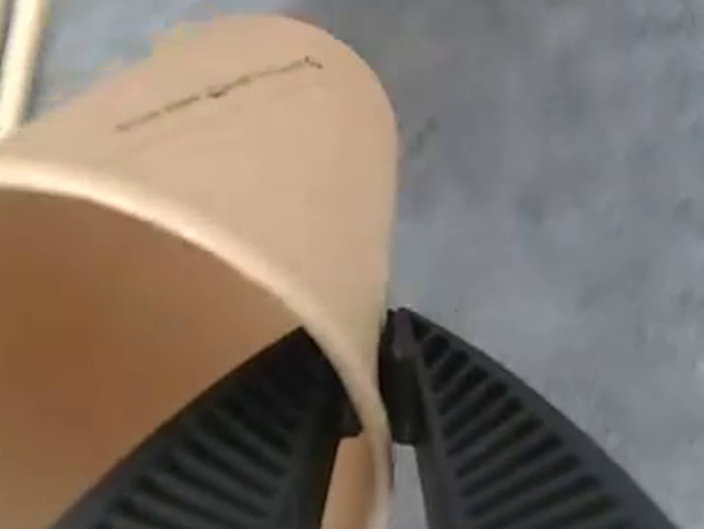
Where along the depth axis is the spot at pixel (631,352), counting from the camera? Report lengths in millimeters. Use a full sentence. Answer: Looking through the camera, the spot at pixel (631,352) is about 244 mm away.
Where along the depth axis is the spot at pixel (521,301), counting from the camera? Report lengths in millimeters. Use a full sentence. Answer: Looking through the camera, the spot at pixel (521,301) is about 242 mm away.
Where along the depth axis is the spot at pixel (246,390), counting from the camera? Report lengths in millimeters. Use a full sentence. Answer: Looking through the camera, the spot at pixel (246,390) is about 114 mm away.
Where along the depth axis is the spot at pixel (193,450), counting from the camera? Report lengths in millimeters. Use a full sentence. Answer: Looking through the camera, the spot at pixel (193,450) is about 102 mm away.
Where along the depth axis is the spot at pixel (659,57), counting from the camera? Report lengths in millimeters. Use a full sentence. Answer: Looking through the camera, the spot at pixel (659,57) is about 233 mm away.
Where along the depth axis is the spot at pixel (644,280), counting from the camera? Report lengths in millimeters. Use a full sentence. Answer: Looking through the camera, the spot at pixel (644,280) is about 241 mm away.
